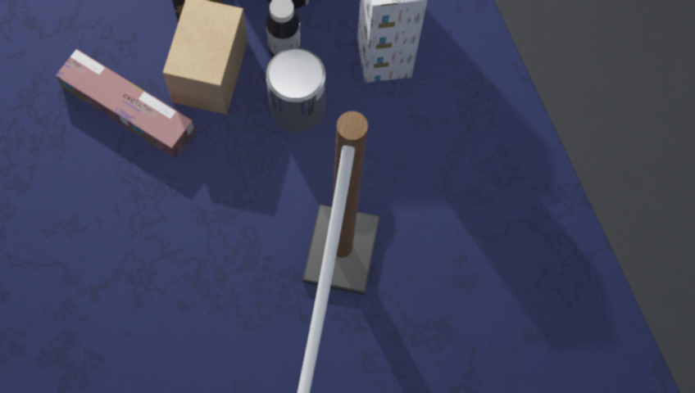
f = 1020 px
Q: Report the depth value at the bottle at 282,27.
A: 4.3 feet
Q: How far does the box at 126,103 lie from the point of view of this shot?
A: 4.4 feet
Q: Camera distance of the spot at 138,136?
A: 4.5 feet
